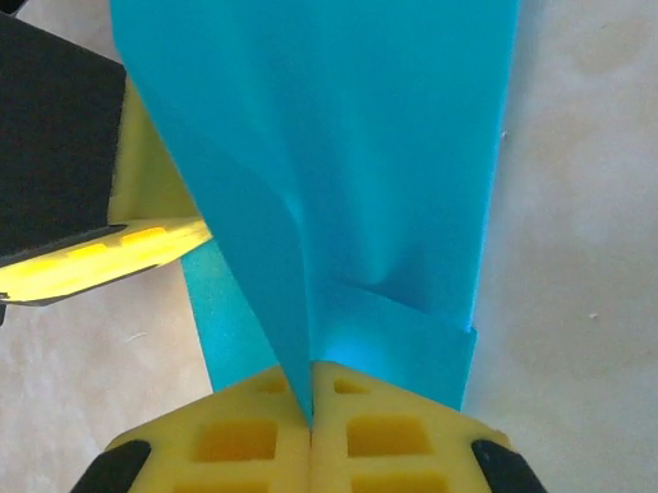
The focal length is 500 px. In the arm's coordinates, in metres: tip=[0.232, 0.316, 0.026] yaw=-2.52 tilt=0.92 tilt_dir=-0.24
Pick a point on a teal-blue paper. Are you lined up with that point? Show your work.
Teal-blue paper: pixel (314, 33)
Where the gripper would land if it went straight down: (361, 376)
Offset right in the picture: about -0.010 m
Offset up in the picture: about 0.082 m
Picture right, in the arm's axes = (cos(yaw), sin(yaw)) = (cos(-2.52), sin(-2.52)) = (-0.813, -0.582)
Picture up, in the arm's axes = (-sin(yaw), cos(yaw)) = (0.582, -0.813)
Move = offset right * picture right + offset up * picture up = -0.010 * (-0.813, -0.582) + 0.082 * (0.582, -0.813) = (0.056, -0.061) m
Goal = tip + move = (0.232, 0.316) + (0.056, -0.061) = (0.288, 0.255) m
Length of the move = sqrt(0.056^2 + (-0.061)^2) = 0.083 m
Lined up (within 0.02 m)? 0.083 >= 0.02, so no
